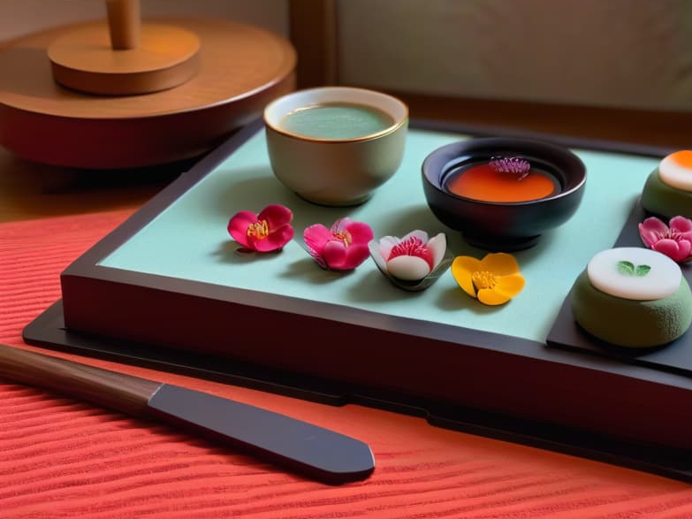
Operator: For the log: distance between the green mochi with white top @ <633, 298> and the black bowl @ <502, 215>?
1. 10.1 centimetres
2. 5.3 centimetres
Robot: 1
Operator: For the log: distance between the ceramic tea cup @ <335, 141> and pixel <50, 287>?
1. 11.3 centimetres
2. 17.7 centimetres
Robot: 2
Operator: For the log: distance between the wooden lamp stand @ <123, 54> and the black lacquered tray @ <448, 330>?
1. 35.0 centimetres
2. 22.0 centimetres
3. 88.3 centimetres
4. 55.6 centimetres
Robot: 1
